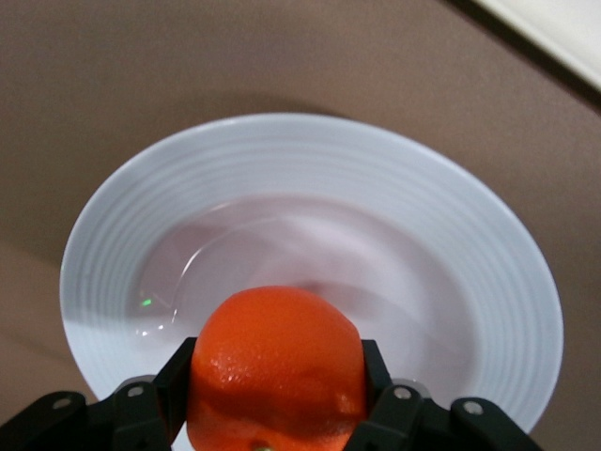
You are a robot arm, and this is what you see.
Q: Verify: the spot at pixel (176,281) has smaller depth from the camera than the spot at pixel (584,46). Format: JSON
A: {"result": false}
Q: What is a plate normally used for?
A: Serving food
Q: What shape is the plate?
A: Round
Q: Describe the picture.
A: A black gripper holds an orange fruit over a white plate with a ridged rim on a brown surface.
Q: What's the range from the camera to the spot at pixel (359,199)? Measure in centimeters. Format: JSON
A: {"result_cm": 12.8}
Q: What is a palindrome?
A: A palindrome is a word or phrase that reads the same forwards and backwards.
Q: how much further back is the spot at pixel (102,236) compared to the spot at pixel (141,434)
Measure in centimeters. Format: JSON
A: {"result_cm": 5.9}
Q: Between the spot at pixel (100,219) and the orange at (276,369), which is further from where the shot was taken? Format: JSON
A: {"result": "spot at pixel (100,219)"}
